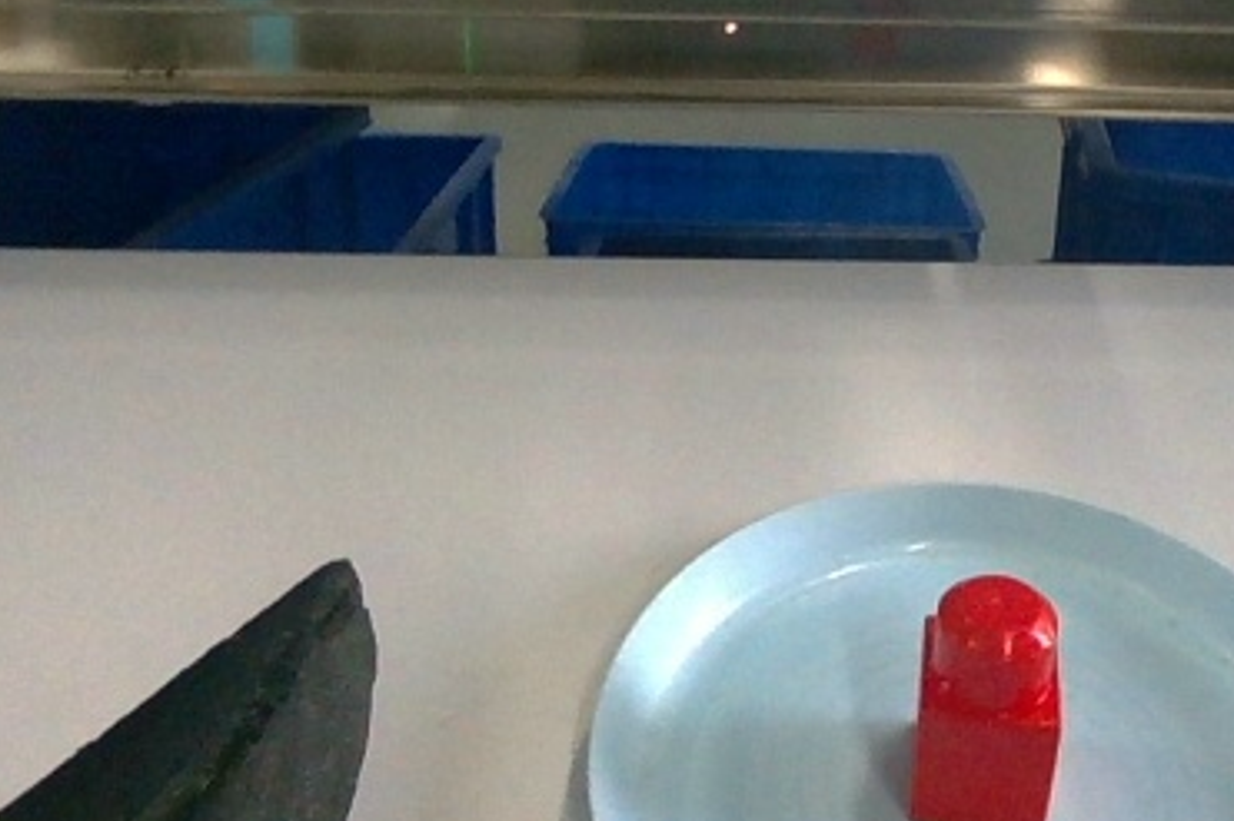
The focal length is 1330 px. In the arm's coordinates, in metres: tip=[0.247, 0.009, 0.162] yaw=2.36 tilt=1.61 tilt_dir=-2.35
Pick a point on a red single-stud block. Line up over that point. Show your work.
Red single-stud block: at (986, 709)
Spot straight below the gripper: below the picture
Error right in the picture ≈ 0.032 m
Error up in the picture ≈ 0.138 m
Picture right, in the arm's axes = (cos(yaw), sin(yaw)) = (cos(2.36), sin(2.36)) = (-0.710, 0.704)
Picture up, in the arm's axes = (-sin(yaw), cos(yaw)) = (-0.704, -0.710)
Move = error right × picture right + error up × picture up = 0.032 × (-0.710, 0.704) + 0.138 × (-0.704, -0.710) = (-0.120, -0.075) m
Target = tip + move = (0.247, 0.009) + (-0.120, -0.075) = (0.127, -0.066) m
Length of the move = √((-0.120)² + (-0.075)²) = 0.142 m
Already lined up (within 0.02 m)? 0.142 ≥ 0.02, so no
